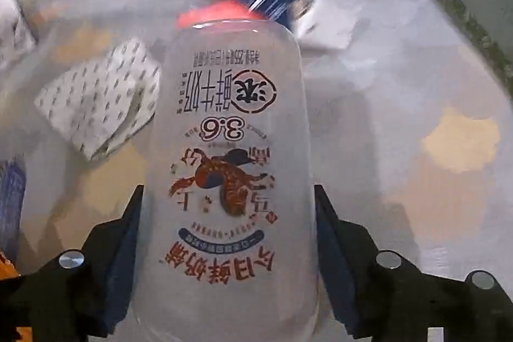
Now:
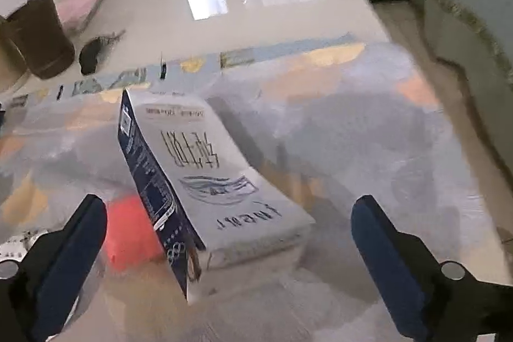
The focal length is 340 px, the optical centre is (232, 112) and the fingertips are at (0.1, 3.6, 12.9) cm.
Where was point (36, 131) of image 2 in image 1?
[77, 3]
